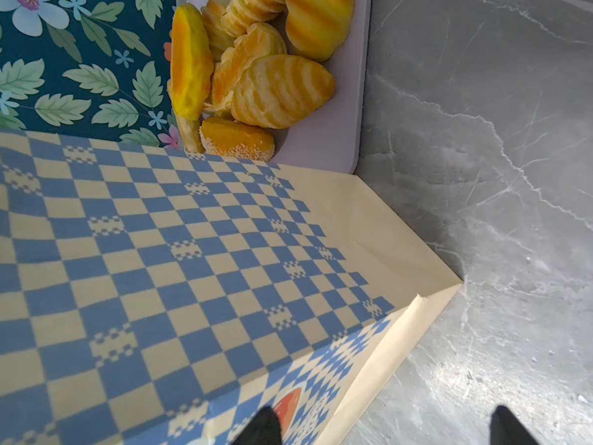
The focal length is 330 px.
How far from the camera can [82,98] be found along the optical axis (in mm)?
678

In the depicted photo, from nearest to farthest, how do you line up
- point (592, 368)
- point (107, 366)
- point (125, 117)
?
point (107, 366) → point (592, 368) → point (125, 117)

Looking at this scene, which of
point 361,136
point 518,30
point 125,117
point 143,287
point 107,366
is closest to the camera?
point 107,366

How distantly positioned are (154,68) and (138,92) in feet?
0.179

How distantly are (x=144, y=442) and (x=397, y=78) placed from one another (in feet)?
1.005

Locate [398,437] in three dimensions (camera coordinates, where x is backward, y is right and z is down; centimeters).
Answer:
(-31.4, 10.2, 20.2)

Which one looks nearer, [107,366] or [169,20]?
[107,366]

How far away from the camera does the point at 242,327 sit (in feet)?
0.480

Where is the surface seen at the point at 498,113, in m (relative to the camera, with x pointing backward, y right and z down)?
(-0.232, 0.156, -0.080)

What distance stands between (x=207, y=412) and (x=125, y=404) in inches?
0.95

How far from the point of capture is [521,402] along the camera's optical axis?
0.222m

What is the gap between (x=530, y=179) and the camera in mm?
215

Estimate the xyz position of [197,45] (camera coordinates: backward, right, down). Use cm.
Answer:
(-45.6, -11.3, -20.2)

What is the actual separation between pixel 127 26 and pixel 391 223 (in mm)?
650

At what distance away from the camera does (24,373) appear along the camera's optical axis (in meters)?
0.111

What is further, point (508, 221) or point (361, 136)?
point (361, 136)

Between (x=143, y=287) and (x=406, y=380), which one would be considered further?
(x=406, y=380)

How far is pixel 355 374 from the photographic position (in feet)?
0.717

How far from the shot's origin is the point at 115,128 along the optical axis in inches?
27.82

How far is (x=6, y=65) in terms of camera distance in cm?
62.4

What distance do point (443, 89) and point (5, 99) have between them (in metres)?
0.650

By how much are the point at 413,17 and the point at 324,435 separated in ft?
1.146

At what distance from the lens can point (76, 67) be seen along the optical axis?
2.198ft
